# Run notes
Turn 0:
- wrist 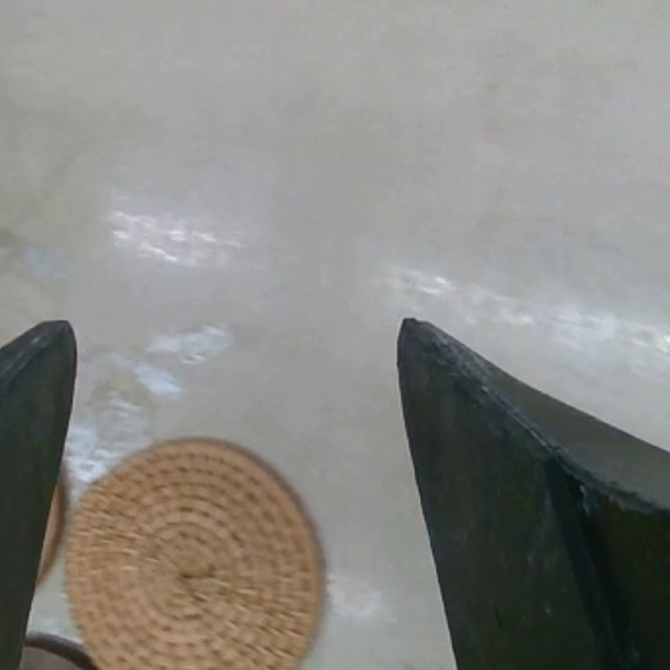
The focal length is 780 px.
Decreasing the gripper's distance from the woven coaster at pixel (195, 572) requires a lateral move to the left.
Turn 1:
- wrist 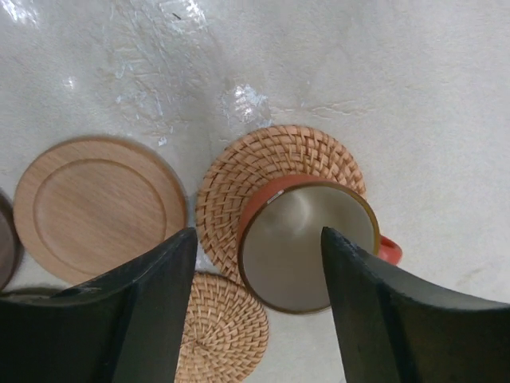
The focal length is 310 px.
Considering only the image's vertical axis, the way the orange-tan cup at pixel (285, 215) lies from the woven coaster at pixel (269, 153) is down.
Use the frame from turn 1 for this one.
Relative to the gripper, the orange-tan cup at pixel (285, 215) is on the right.
